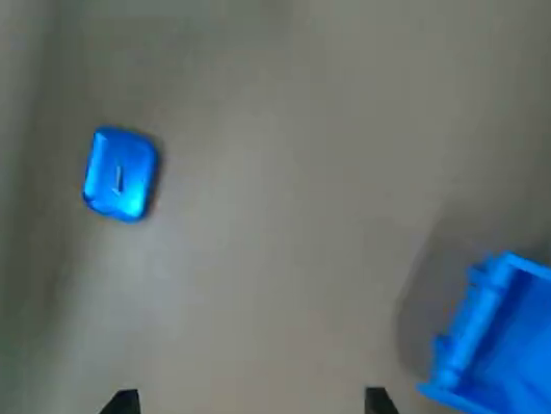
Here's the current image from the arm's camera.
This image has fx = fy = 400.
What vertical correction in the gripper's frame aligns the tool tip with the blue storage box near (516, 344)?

down by 0.082 meters

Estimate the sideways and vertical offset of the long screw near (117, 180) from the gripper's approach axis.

left by 0.191 meters, up by 0.102 meters

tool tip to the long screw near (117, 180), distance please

0.415 meters

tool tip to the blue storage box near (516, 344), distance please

0.398 meters

